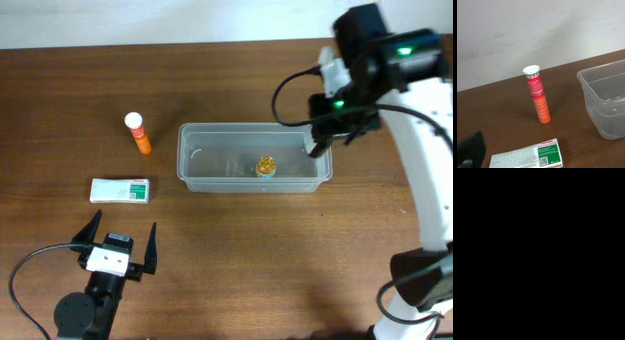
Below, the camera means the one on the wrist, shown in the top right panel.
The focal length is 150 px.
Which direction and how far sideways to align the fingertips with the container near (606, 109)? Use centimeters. 7.5 cm to the right to line up with the container near (606, 109).
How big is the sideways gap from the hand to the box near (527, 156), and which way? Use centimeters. For the box near (527, 156): 5.4 cm to the left.
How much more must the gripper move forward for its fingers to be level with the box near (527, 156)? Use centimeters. Estimated 10.2 cm.
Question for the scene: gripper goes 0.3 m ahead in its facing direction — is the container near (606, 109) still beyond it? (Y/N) N
